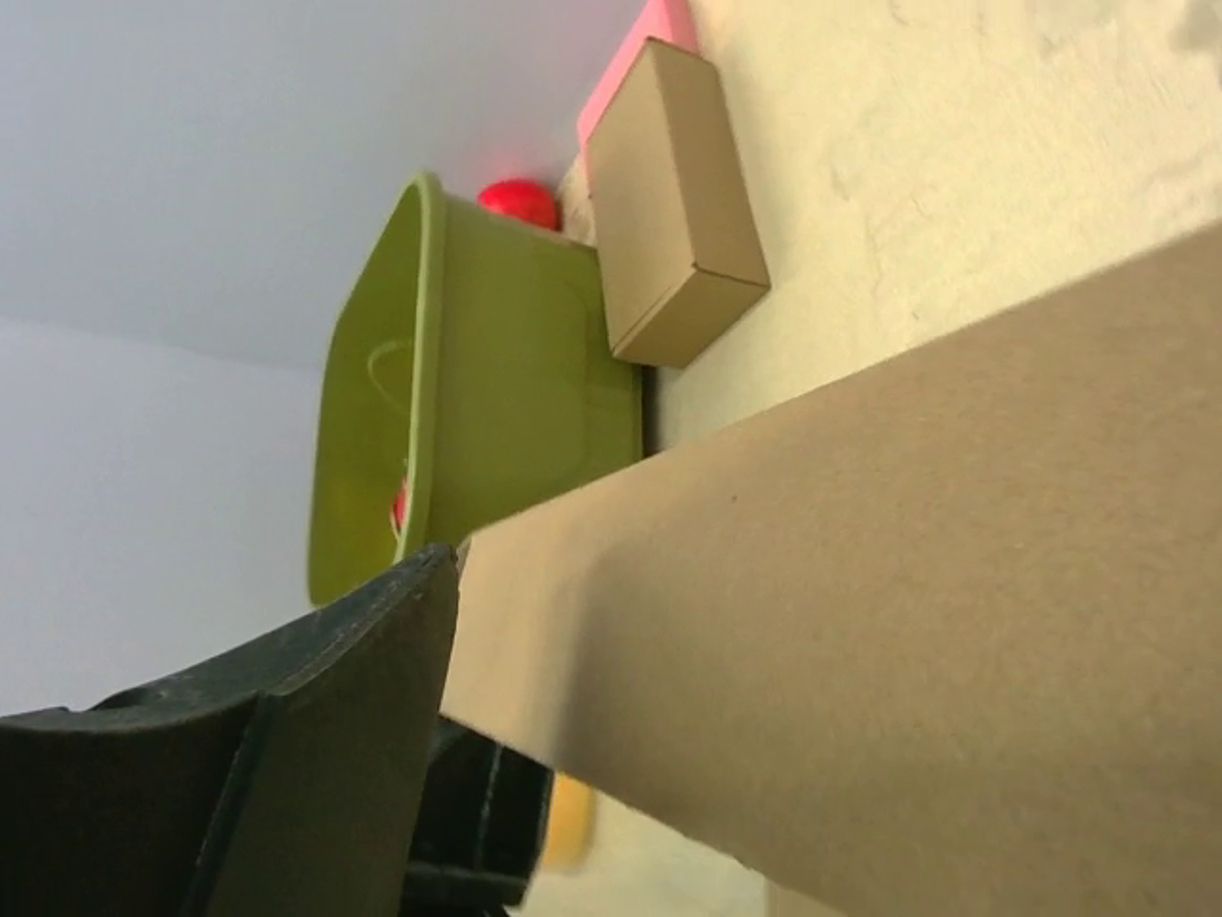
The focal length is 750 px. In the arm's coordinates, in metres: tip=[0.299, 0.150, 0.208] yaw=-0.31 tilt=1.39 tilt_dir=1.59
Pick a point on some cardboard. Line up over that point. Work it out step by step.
Cardboard: at (680, 253)
Spot straight below the gripper: (1142, 617)
Gap right in the image ≈ -0.159 m
Gap up in the image ≈ 0.206 m
Image right, in the arm's axes = (cos(yaw), sin(yaw)) = (cos(-0.31), sin(-0.31)) = (0.952, -0.305)
Image up, in the arm's axes = (-sin(yaw), cos(yaw)) = (0.305, 0.952)
Move = gap right × image right + gap up × image up = -0.159 × (0.952, -0.305) + 0.206 × (0.305, 0.952) = (-0.089, 0.245) m
Target = tip + move = (0.299, 0.150) + (-0.089, 0.245) = (0.210, 0.395) m
Length of the move = √((-0.089)² + 0.245²) = 0.261 m
Lined up before moving (within 0.02 m)? 0.261 ≥ 0.02, so no
